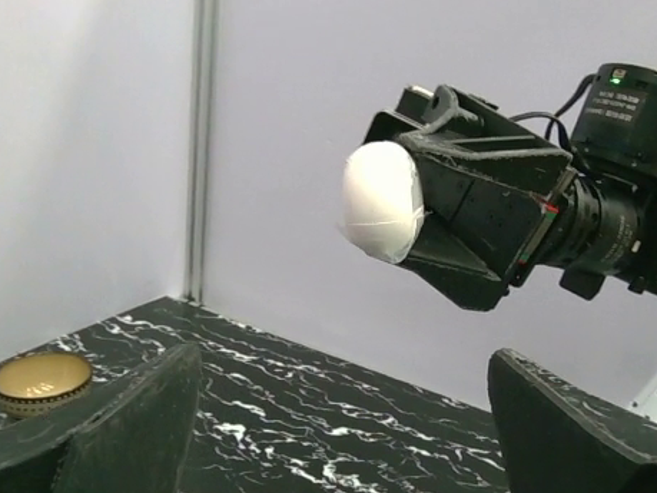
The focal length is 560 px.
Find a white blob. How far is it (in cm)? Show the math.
Location: (381, 185)
Edges: (382, 142), (382, 260)
Size in the image = 260 - 142 = 118 px
True size ≈ 4.1 cm
Depth = focal length · true size / size in the image = 560 · 4.1 / 118 = 19.5 cm
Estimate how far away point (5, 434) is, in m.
0.087
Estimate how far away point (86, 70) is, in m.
0.780
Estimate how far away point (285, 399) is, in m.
0.801
